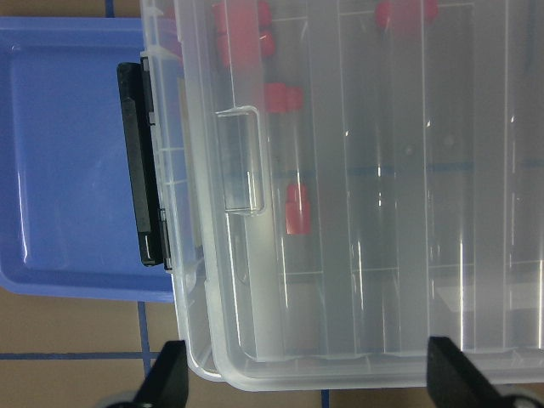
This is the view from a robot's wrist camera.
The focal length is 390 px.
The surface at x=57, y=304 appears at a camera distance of 52.6 centimetres.
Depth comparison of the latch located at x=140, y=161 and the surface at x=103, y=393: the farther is the surface at x=103, y=393.
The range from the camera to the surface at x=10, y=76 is 47.9 centimetres.
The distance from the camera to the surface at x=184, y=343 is 14.2 centimetres.
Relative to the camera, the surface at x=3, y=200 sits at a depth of 48.8 centimetres.
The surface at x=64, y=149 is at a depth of 49.1 centimetres.
